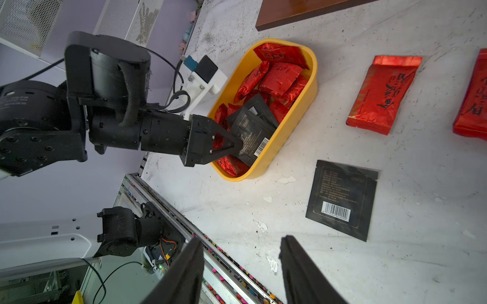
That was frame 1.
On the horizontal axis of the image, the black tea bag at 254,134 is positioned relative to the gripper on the right.
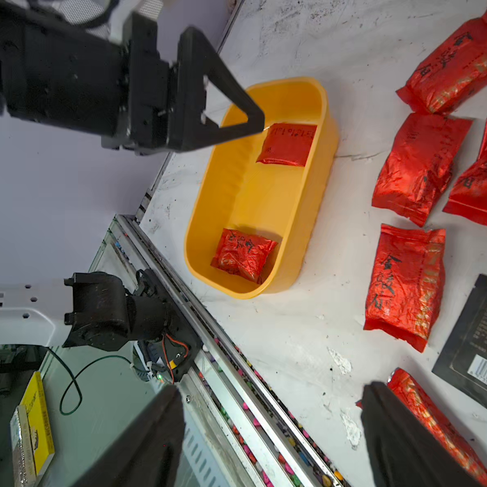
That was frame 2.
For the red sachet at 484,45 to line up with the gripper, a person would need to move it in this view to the left.
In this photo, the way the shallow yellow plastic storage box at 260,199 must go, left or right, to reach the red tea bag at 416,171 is right.
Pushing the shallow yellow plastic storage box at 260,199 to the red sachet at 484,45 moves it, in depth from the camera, closer
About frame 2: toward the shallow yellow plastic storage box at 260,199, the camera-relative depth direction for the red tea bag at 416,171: farther
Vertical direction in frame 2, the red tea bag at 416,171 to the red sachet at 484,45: up.
